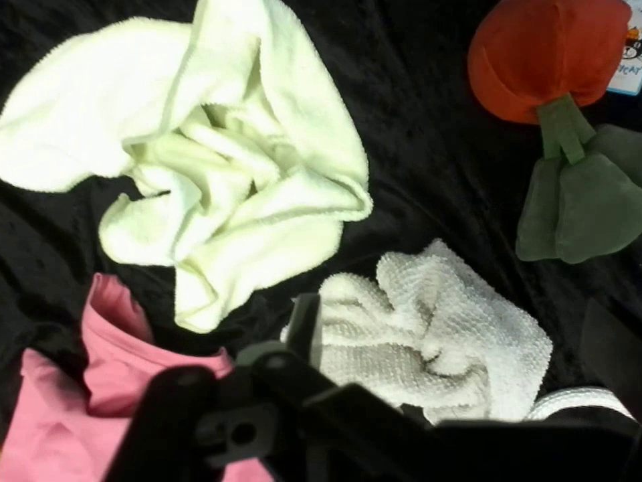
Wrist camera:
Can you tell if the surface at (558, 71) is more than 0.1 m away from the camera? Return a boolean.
True
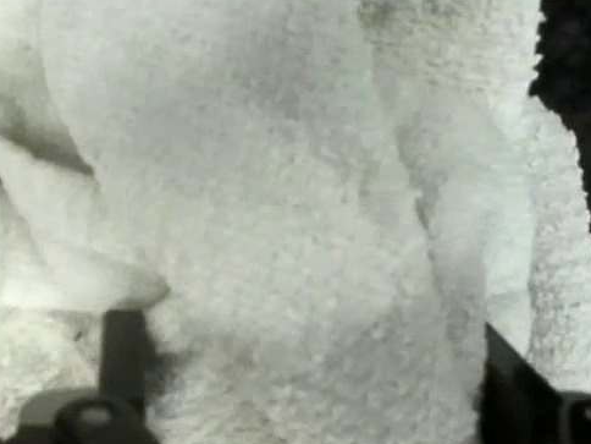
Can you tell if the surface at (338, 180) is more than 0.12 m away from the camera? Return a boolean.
True
